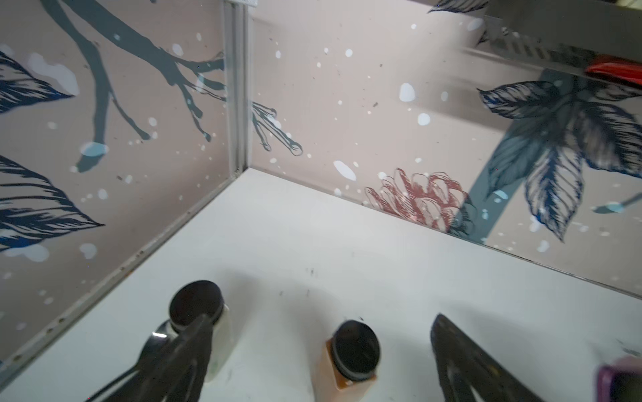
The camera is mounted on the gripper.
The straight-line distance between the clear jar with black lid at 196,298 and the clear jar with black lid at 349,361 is 14.1 cm.
